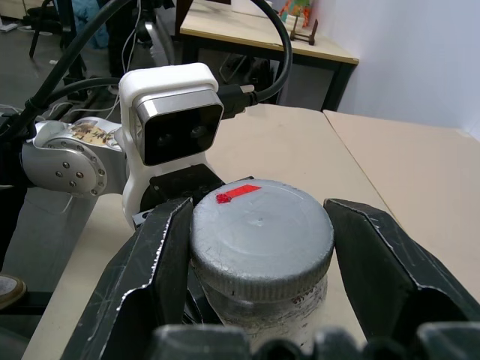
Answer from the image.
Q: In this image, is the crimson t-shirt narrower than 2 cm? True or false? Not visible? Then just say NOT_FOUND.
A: NOT_FOUND
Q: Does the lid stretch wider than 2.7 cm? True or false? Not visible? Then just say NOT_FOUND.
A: True.
